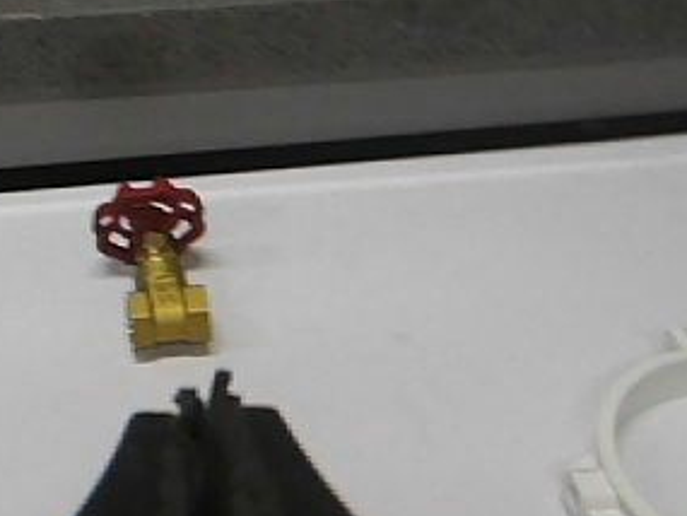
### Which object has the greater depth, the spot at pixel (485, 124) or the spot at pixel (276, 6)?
The spot at pixel (485, 124), I'd say.

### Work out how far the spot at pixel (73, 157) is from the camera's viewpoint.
Somewhere near 58.5 centimeters.

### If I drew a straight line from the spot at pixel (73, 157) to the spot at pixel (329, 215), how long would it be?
It's about 13.2 centimeters.

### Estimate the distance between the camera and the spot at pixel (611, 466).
About 44.2 centimeters.

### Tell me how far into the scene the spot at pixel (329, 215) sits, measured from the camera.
Roughly 58.3 centimeters from the viewpoint.

